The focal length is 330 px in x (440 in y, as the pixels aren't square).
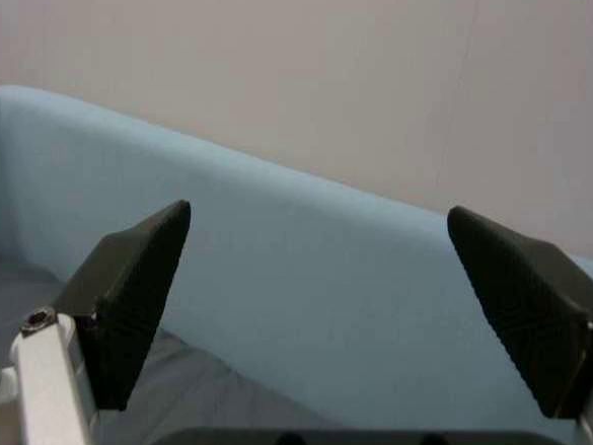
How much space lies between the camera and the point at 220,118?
33.52 inches

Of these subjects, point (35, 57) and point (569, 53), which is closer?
point (569, 53)

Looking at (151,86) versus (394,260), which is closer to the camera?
(394,260)

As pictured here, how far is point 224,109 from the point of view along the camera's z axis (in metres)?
0.844

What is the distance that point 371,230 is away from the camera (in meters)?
0.674

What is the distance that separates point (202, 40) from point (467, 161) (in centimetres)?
67.1

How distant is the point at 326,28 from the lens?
0.753 metres

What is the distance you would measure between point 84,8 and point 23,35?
227 mm

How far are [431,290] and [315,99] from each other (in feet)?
1.357

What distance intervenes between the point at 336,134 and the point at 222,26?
0.345m

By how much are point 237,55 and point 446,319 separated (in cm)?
65.5

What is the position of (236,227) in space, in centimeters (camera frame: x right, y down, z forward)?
(-13.3, 0.8, 72.6)

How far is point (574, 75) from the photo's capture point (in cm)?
65.4

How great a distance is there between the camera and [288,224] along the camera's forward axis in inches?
27.67

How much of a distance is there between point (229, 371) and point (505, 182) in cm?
69.7

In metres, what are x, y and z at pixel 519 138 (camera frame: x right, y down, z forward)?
(0.472, -0.134, 0.696)

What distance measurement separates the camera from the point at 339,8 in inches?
29.11

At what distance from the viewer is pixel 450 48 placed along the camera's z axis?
27.58 inches

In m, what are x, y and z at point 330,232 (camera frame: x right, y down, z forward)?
(0.072, 0.016, 0.689)

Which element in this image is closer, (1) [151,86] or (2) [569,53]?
(2) [569,53]

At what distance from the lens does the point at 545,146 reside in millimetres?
686
